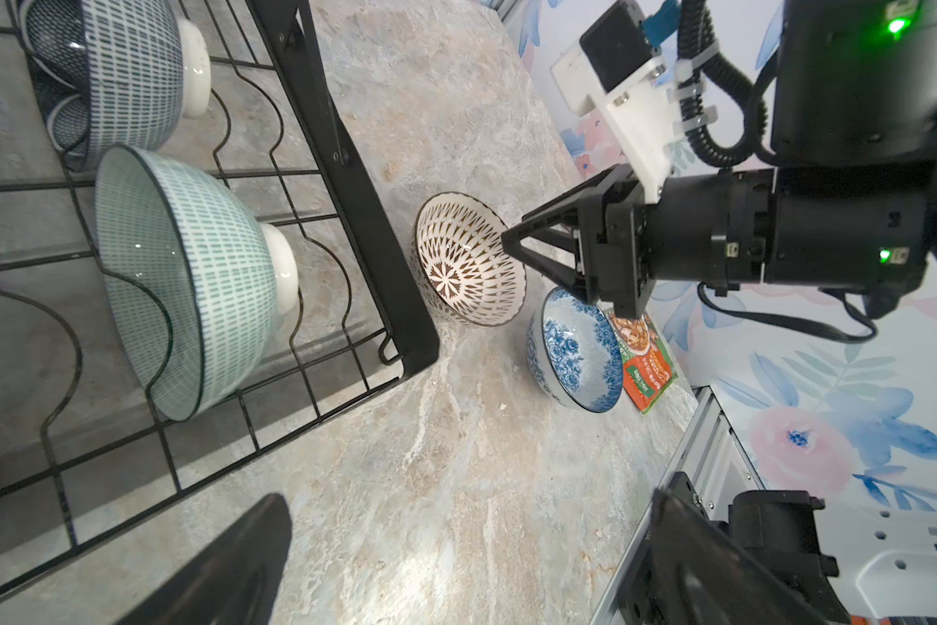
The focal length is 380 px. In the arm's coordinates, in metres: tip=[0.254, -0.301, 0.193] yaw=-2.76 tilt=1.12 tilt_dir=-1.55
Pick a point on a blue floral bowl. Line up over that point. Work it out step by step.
Blue floral bowl: at (573, 351)
Where the gripper would land: (292, 520)
Gap right in the picture ≈ 0.250 m
Gap up in the picture ≈ 0.151 m
Picture right, in the arm's axes = (cos(yaw), sin(yaw)) = (cos(-2.76), sin(-2.76)) = (-0.928, -0.372)
Picture up, in the arm's axes = (-sin(yaw), cos(yaw)) = (0.372, -0.928)
Move = gap right × picture right + gap up × picture up = 0.250 × (-0.928, -0.372) + 0.151 × (0.372, -0.928) = (-0.176, -0.233) m
Goal = tip + move = (0.254, -0.301) + (-0.176, -0.233) = (0.078, -0.534) m
Length of the move = √((-0.176)² + (-0.233)²) = 0.292 m
Already lined up (within 0.02 m)? 0.292 ≥ 0.02, so no
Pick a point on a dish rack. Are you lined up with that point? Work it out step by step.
Dish rack: at (332, 367)
Where the gripper would land: (292, 520)
Gap right in the picture ≈ 0.006 m
Gap up in the picture ≈ 0.086 m
Picture right, in the arm's axes = (cos(yaw), sin(yaw)) = (cos(-2.76), sin(-2.76)) = (-0.928, -0.372)
Picture up, in the arm's axes = (-sin(yaw), cos(yaw)) = (0.372, -0.928)
Move = gap right × picture right + gap up × picture up = 0.006 × (-0.928, -0.372) + 0.086 × (0.372, -0.928) = (0.026, -0.082) m
Goal = tip + move = (0.254, -0.301) + (0.026, -0.082) = (0.280, -0.383) m
Length of the move = √(0.026² + (-0.082)²) = 0.086 m
Lined up (within 0.02 m)? 0.086 ≥ 0.02, so no
